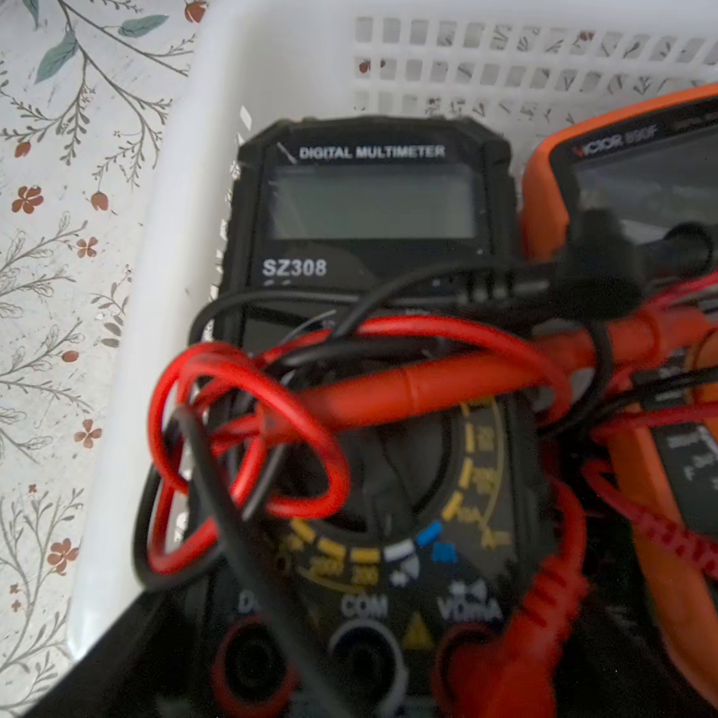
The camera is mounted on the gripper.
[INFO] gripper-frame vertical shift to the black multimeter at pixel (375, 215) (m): 0.06 up
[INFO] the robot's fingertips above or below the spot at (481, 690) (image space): above
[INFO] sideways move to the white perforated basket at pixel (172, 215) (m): 0.06 to the left
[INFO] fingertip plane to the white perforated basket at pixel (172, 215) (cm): 7
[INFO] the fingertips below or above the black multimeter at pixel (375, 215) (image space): below
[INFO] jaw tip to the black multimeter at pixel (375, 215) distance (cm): 8
